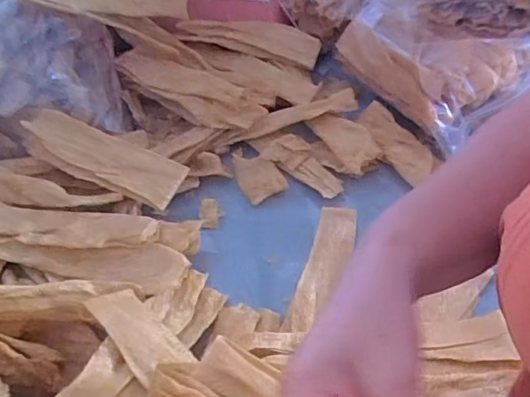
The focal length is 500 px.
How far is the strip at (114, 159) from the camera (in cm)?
86.8
